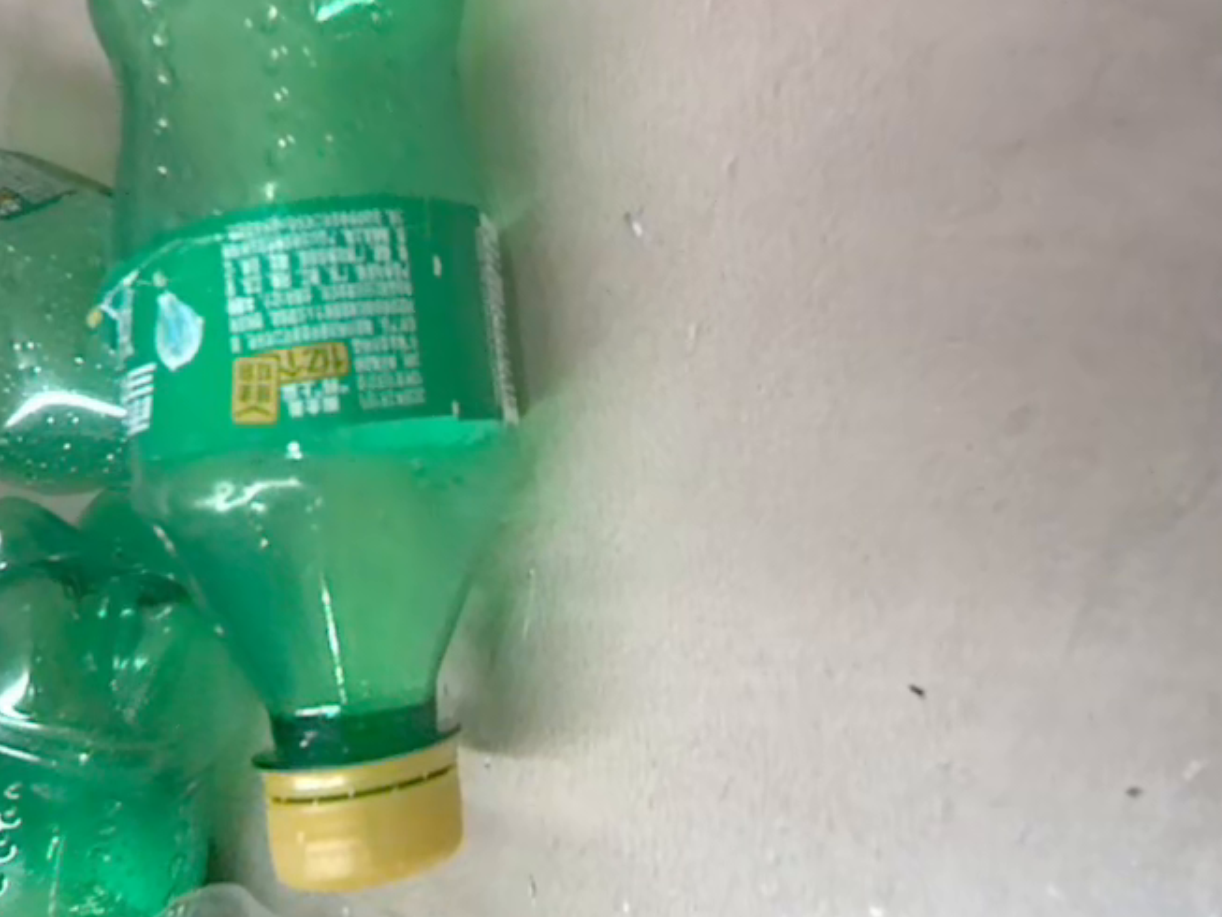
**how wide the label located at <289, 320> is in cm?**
3.0 cm

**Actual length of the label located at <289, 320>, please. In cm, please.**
5.8 cm

